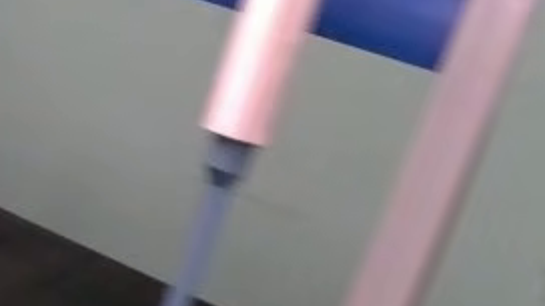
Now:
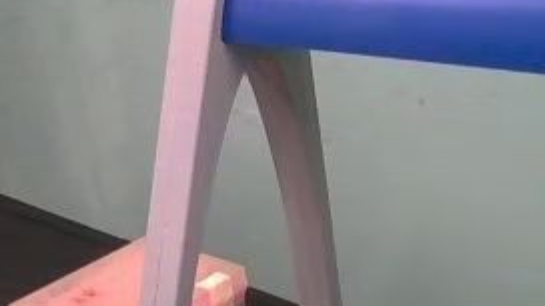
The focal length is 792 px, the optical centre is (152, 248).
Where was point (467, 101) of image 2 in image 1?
[126, 54]
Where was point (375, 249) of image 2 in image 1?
[37, 174]
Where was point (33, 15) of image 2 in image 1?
out of view
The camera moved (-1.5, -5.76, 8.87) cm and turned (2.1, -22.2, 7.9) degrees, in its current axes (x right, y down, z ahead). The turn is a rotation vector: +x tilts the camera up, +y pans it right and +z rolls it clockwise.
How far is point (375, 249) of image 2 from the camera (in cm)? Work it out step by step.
In image 1: (37, 174)
Lens distortion: small
Without the rotation = (37, 174) rotated by (-2.1, 22.2, -7.9) degrees = (340, 198)
Shift in y = 198 − 249 = -51 px
Pixels from centre = 198 − 248 = -50 px
Depth = (focal length × move down − pixels from centre × move ahead) ÷ shift = (792 × (-5.76) − (-50) × 8.87) ÷ (-51) = (-4561.92 − (-443.5)) ÷ (-51) = -4118.42 ÷ (-51) = 80.8 cm
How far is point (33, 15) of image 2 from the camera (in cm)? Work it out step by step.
In image 1: out of view, so can't triangulate
Depth ≈ 109.0 cm
